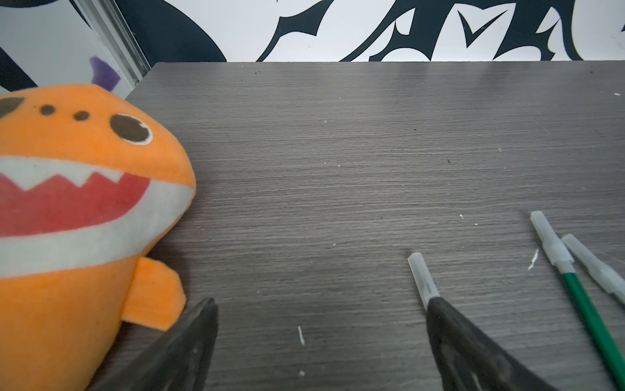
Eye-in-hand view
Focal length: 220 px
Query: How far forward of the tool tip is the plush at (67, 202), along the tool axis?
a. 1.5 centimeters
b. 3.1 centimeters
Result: b
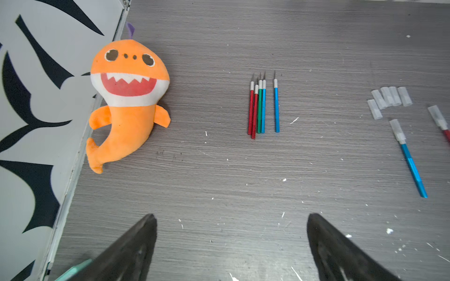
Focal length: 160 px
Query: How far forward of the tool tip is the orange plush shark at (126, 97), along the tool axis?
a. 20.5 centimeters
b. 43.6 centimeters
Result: a
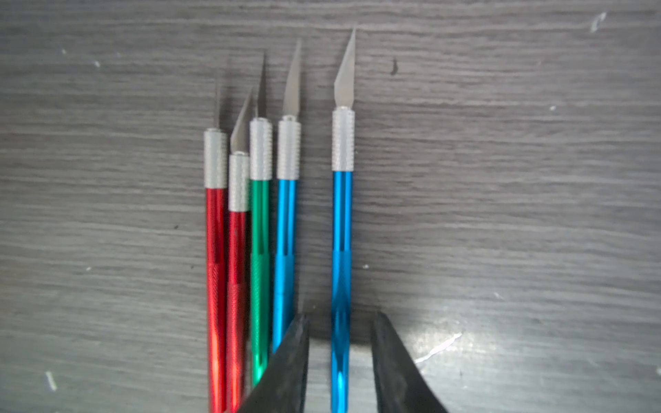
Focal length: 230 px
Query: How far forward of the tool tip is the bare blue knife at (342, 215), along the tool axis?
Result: 0.9 centimeters
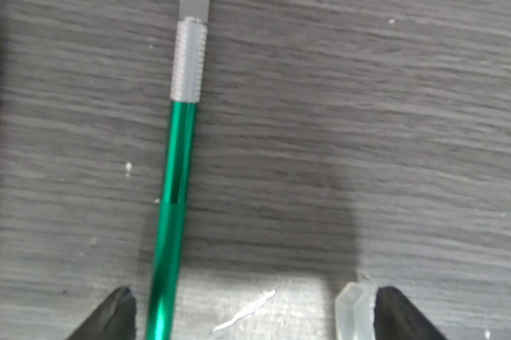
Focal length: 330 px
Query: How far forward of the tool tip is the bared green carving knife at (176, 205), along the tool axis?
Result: 1.3 centimeters
